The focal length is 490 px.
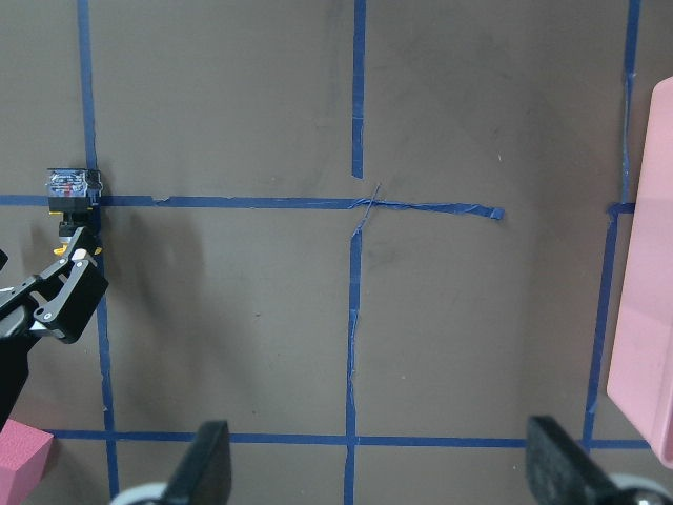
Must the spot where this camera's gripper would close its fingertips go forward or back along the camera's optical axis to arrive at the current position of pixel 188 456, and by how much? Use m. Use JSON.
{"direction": "back", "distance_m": 0.035}

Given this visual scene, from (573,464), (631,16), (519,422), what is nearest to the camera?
(573,464)

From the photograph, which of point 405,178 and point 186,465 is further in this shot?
point 405,178

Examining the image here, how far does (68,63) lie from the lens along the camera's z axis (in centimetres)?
42.9

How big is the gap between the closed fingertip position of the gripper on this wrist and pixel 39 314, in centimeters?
28.2

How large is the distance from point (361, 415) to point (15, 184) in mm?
393

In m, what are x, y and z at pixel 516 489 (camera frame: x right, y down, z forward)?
(0.182, 0.239, 0.495)

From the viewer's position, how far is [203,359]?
47.6cm

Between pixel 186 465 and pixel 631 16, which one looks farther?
pixel 631 16

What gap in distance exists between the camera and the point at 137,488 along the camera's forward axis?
0.502 m

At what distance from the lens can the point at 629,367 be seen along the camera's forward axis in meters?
0.435

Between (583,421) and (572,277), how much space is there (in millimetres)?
148

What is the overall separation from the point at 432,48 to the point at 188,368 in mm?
373

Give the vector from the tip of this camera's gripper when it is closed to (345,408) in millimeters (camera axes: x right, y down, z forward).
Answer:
(-5, 95, 323)

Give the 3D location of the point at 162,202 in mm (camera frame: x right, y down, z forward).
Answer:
(-162, -48, 450)

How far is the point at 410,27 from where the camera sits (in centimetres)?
42.0

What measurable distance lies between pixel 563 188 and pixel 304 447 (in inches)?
13.83

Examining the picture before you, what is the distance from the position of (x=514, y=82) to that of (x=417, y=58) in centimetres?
8.7

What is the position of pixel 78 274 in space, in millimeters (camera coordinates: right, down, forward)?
(-188, 14, 353)

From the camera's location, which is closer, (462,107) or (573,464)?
(573,464)

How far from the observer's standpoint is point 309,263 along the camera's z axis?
45.8cm

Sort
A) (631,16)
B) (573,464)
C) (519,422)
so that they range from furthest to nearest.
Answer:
1. (519,422)
2. (631,16)
3. (573,464)

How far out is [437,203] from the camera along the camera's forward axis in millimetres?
446

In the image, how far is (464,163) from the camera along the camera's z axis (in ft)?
1.442

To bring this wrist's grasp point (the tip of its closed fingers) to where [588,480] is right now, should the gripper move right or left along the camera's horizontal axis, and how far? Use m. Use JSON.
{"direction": "right", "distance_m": 0.045}

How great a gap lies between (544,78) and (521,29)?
0.150 ft

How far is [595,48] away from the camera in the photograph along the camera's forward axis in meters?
0.421
